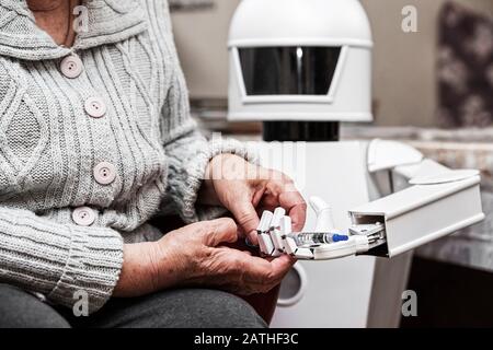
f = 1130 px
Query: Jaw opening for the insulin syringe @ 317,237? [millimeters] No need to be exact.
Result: My estimate is 12 mm.
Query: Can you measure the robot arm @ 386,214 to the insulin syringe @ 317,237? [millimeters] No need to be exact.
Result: My estimate is 81 mm.
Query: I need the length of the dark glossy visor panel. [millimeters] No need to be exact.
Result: Approximately 127 mm.
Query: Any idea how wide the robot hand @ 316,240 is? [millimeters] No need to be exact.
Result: I'd say 64 mm.
